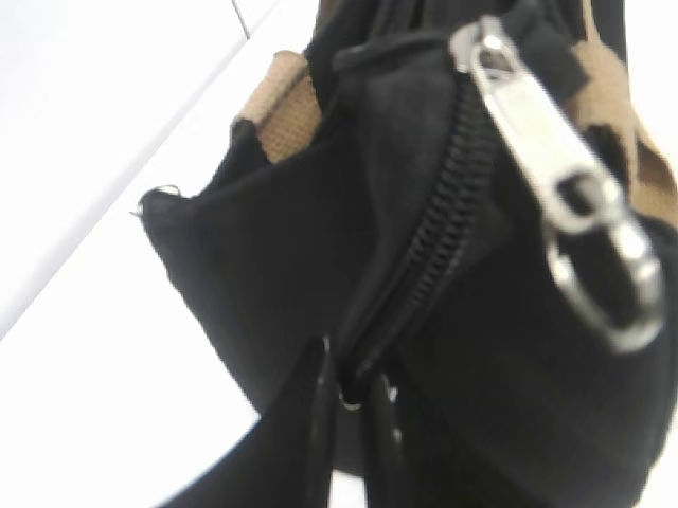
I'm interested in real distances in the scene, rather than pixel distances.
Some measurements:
How far apart, point to point, are the point at 182,385 and the point at 58,492?

About 75 millimeters apart.

Can you tell how far the point at 39,483 is from the camera?

The point at 39,483 sits about 262 millimeters away.

Tell me if the point at 182,385 is nearer to the camera than 580 millimeters.

Yes

What distance separates the point at 204,415 from the camera?

About 266 millimeters.

Figure out whether the point at 58,492 or the point at 104,322 is nearer the camera.

The point at 58,492 is closest.

In this image, is the point at 83,109 over 260 millimeters away from the camera?

Yes

How far away from the viewer does the point at 229,486 sit?

Somewhere near 65 millimeters.

Please compute the straight-line distance between the point at 229,486 and the point at 204,415.

That's roughly 217 millimeters.

